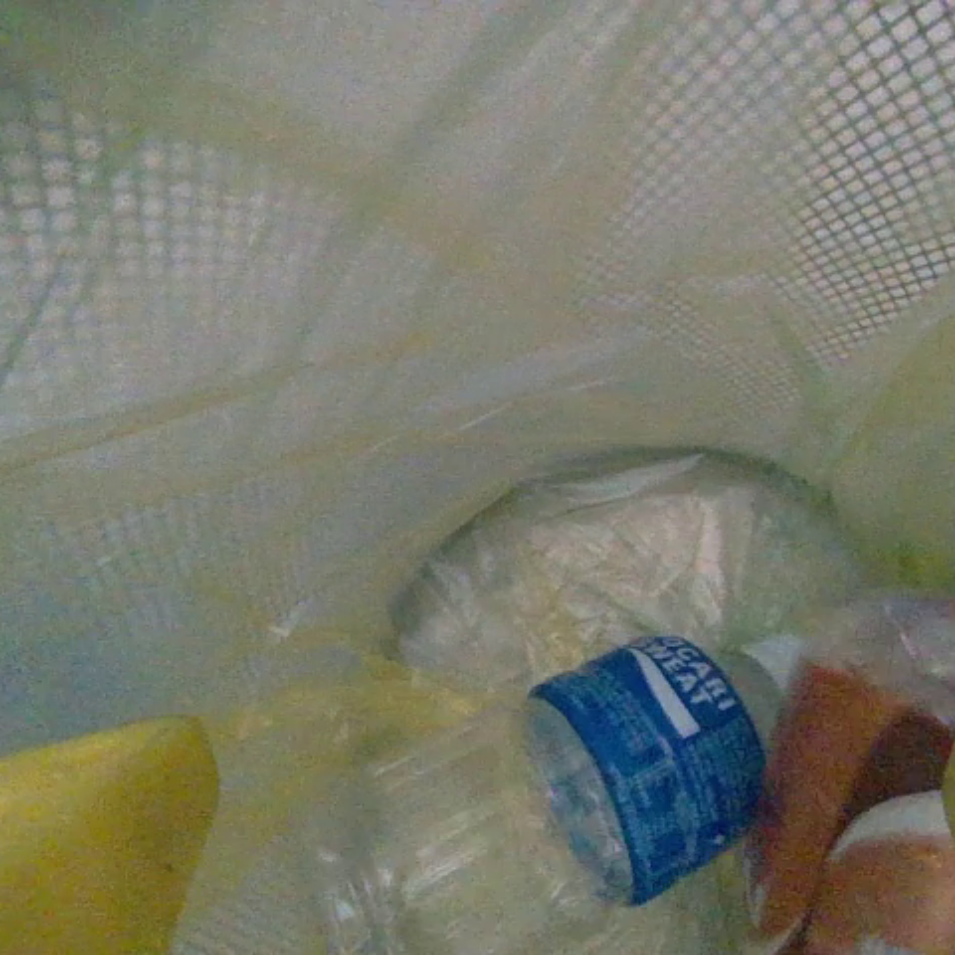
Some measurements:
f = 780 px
- forward reach from the jaw tips to the bin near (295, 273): 4.0 centimetres.
- Wrist image vertical direction from the gripper axis for the bin: Up.
- the bin L-R distance from jaws: Left 4.0 centimetres.
